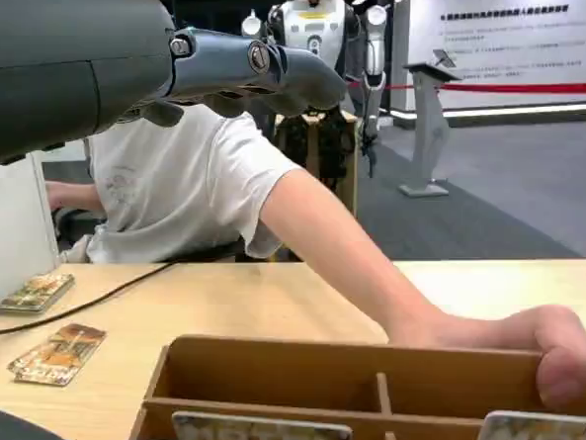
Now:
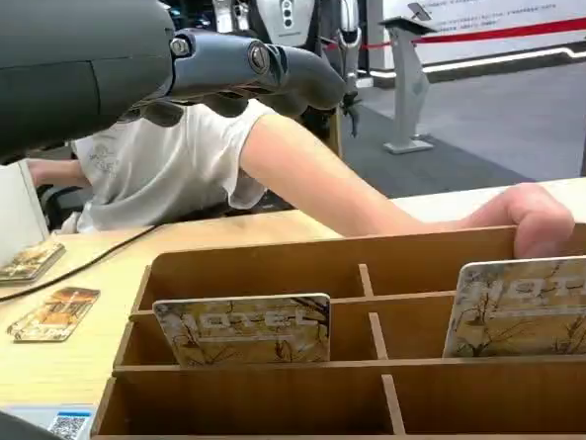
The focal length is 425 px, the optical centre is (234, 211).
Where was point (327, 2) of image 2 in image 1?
[354, 44]
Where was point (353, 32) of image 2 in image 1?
[378, 75]
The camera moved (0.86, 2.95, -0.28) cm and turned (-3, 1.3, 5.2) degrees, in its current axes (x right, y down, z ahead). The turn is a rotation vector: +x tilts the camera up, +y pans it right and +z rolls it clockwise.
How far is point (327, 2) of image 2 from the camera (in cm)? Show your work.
Same point in image 1: (354, 44)
Lens distortion: small
With the camera's turn undone = (354, 44) rotated by (3, -1.3, -5.2) degrees = (329, 9)
Disparity in y = 9 − 2 = 7 px, too small to triangulate
Estimated depth ≈ 163.7 cm
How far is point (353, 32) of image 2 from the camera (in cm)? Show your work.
Same point in image 1: (378, 75)
Lens distortion: small
With the camera's turn undone = (378, 75) rotated by (3, -1.3, -5.2) degrees = (356, 39)
Disparity in y = 39 − 32 = 7 px, too small to triangulate
Estimated depth ≈ 163.3 cm
